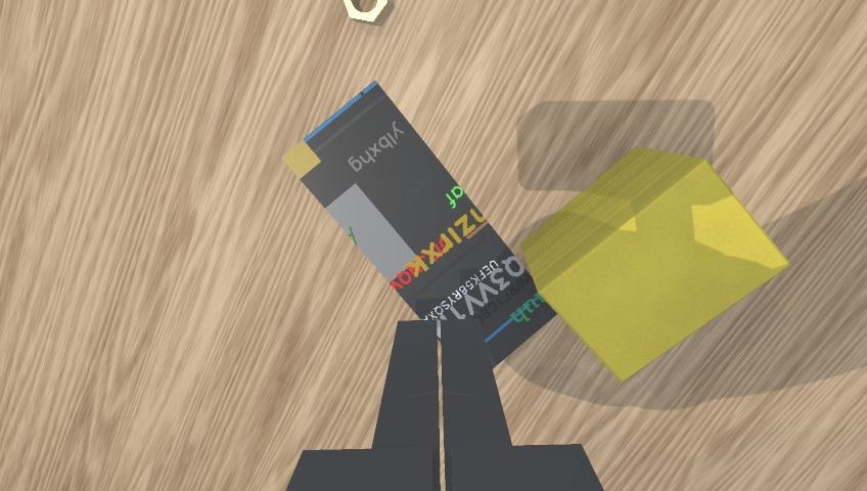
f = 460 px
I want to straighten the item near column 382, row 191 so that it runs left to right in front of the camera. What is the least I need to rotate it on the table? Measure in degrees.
51°
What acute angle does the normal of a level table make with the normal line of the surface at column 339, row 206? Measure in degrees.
15°
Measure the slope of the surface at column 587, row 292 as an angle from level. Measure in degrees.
0°
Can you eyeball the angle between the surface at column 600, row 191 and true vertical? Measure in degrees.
0°
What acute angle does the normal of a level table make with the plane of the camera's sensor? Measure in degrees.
74°
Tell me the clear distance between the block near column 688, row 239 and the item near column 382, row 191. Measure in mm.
5 mm
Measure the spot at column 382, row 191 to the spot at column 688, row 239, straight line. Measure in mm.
118 mm
